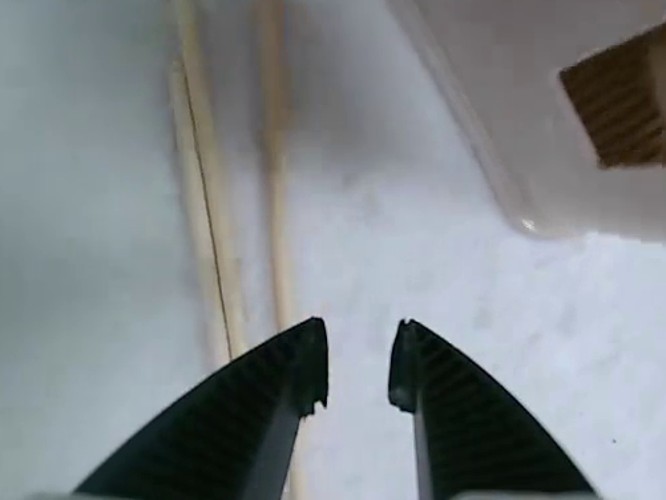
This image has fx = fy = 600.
> Q: distance between the surface at [597, 455] and the surface at [452, 31]? A rough figure will do. Answer in a sentence.
I get 6 inches.
> I want to know how far the surface at [45, 37] is from the camera. A rough figure will do. Tell me briefly.
7 inches or so.
> Camera distance of the surface at [597, 455]? A rough figure will do. Tell me briefly.
Around 8 inches.
> The surface at [533, 301] is less than 5 inches from camera, true? True or false?
False.
> For this image, determine the depth of the surface at [411, 287]. A rough figure will do. Tell me briefly.
7 inches from the camera.
> what is distance of the surface at [87, 29] to the camera
A rough figure will do. Answer in a sentence.
The camera is 7 inches from the surface at [87, 29].
> Along the viewing direction, how far away is the surface at [331, 128]? A rough figure will do. Tell me briefly.
About 7 inches.
